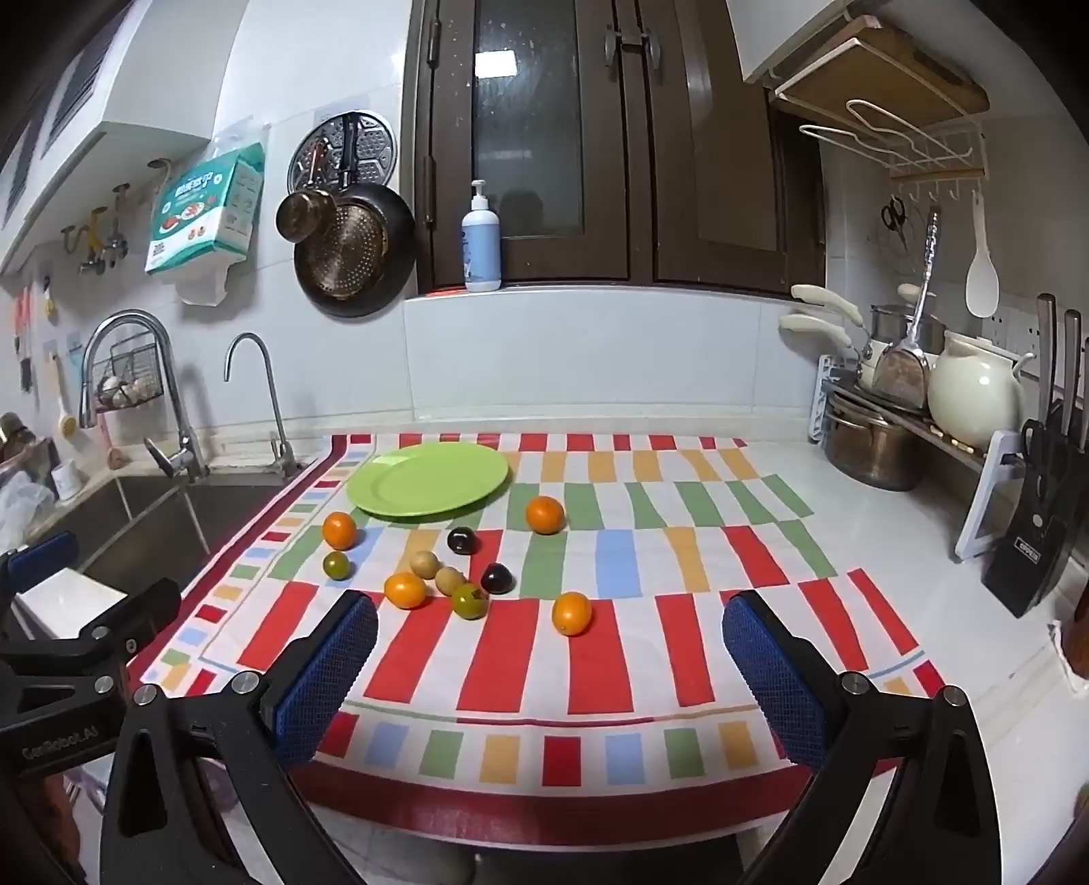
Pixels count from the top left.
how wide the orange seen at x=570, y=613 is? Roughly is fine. Approximately 32 mm.
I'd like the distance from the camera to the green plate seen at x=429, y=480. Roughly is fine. Approximately 551 mm.
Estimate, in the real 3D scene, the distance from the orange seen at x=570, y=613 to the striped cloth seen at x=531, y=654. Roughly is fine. Approximately 43 mm.
